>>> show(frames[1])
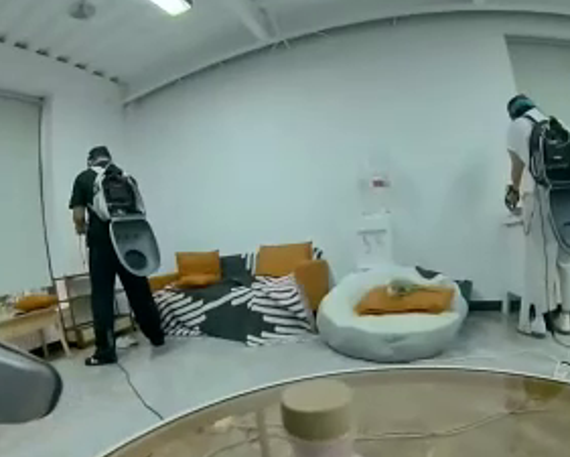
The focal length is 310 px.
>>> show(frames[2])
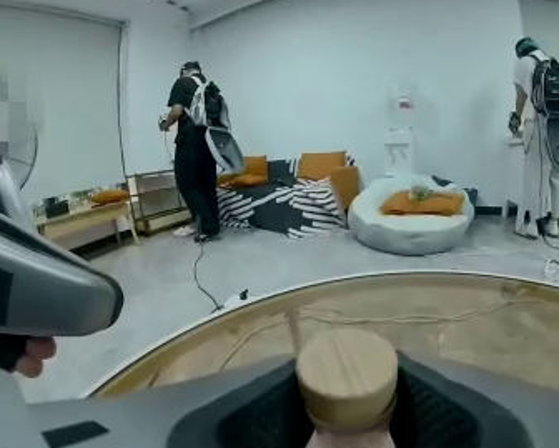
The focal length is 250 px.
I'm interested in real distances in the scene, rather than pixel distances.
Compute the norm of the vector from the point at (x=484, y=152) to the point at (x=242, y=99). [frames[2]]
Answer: 9.1 ft.
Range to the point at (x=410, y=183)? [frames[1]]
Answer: 8.0 ft.
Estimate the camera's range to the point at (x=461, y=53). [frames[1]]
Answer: 7.7 ft.
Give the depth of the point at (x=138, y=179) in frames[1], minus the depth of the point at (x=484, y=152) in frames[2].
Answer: 5.5 ft.
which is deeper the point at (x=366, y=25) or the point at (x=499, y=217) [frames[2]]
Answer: The point at (x=366, y=25).
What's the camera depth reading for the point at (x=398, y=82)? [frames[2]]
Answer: 6.0 ft.
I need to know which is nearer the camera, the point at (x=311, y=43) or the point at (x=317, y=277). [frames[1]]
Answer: The point at (x=317, y=277).
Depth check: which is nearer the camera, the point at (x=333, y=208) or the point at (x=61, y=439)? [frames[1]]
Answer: The point at (x=61, y=439).
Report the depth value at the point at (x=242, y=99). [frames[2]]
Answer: 9.7 ft.
